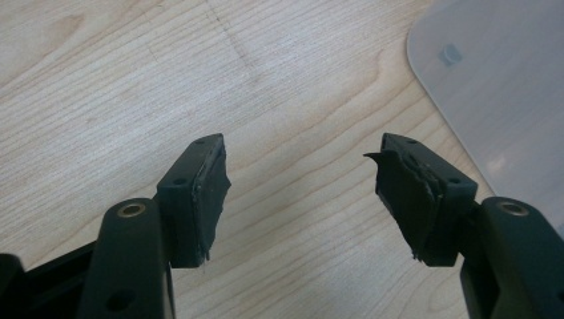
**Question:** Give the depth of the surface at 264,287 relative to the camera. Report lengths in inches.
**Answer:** 5.5 in

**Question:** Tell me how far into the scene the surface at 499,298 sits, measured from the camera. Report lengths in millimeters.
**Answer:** 56 mm

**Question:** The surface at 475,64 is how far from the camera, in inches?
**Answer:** 6.7 in

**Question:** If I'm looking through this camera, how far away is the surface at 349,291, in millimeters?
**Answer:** 144 mm

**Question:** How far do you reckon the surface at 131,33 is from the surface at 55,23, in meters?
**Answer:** 0.038 m

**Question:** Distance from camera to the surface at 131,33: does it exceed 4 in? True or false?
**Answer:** true

